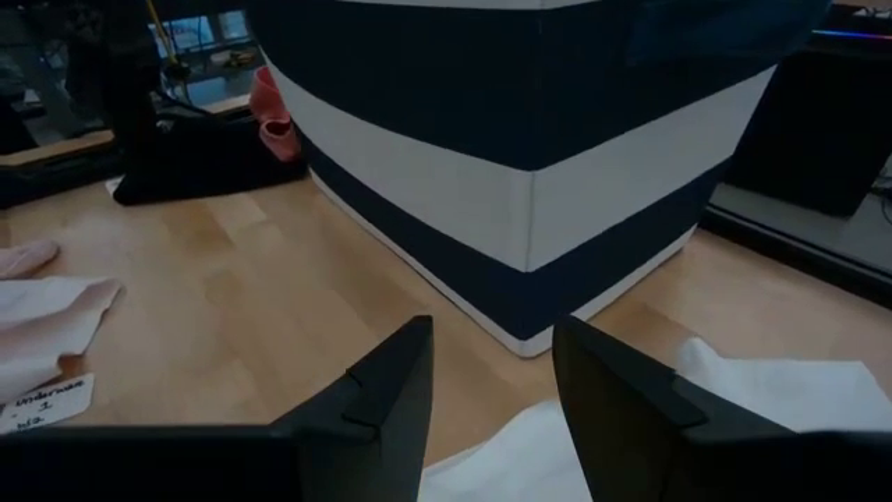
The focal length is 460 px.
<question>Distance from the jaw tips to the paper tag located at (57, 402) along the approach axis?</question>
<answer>14.5 centimetres forward.</answer>
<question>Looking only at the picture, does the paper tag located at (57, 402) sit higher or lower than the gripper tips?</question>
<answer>The paper tag located at (57, 402) is lower in the picture.</answer>
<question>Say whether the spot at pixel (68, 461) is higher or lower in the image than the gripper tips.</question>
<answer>The spot at pixel (68, 461) is lower in the image.</answer>
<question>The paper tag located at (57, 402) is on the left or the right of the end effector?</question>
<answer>The answer is left.</answer>
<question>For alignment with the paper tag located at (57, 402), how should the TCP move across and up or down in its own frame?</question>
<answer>Move 27.1 centimetres left and 13.9 centimetres down.</answer>
